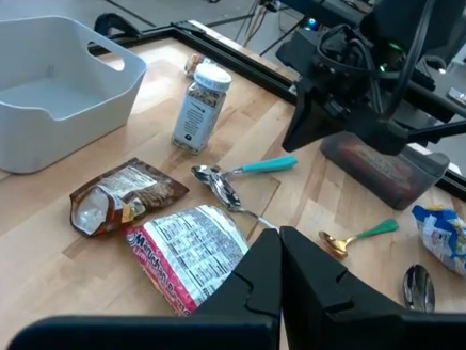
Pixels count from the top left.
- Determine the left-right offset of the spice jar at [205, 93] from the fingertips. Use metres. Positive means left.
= 0.06
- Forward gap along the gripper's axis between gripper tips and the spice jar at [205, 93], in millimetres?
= 323
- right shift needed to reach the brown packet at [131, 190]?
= no
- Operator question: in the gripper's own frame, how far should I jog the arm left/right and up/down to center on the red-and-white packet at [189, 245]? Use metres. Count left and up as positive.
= 0.06, -0.09
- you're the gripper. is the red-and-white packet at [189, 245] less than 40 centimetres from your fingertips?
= yes
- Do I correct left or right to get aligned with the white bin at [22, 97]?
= left
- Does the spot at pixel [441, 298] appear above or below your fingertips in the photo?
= below
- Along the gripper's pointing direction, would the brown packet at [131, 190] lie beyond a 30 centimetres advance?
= no
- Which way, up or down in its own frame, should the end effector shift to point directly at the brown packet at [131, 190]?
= down
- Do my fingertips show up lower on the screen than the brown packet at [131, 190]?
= yes
